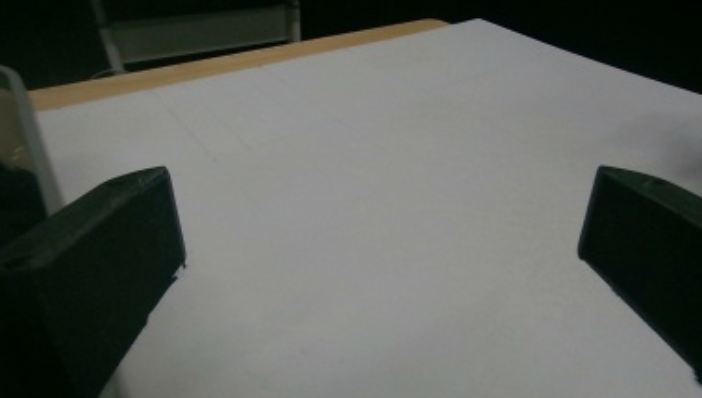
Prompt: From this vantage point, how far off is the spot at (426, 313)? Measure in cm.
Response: 21.7 centimetres

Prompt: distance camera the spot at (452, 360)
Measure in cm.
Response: 19.7 centimetres

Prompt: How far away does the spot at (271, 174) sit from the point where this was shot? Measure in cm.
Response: 30.7 centimetres

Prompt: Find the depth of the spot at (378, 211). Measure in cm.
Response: 27.9 centimetres

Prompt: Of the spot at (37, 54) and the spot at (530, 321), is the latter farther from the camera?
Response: no

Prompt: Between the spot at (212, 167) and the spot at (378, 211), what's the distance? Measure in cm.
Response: 13.3 centimetres

